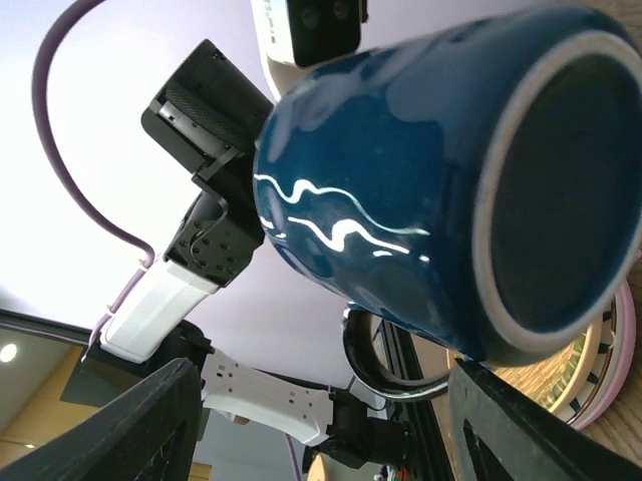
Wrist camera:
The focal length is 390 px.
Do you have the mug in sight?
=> yes
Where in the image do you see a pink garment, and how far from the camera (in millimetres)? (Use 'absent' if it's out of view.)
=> absent
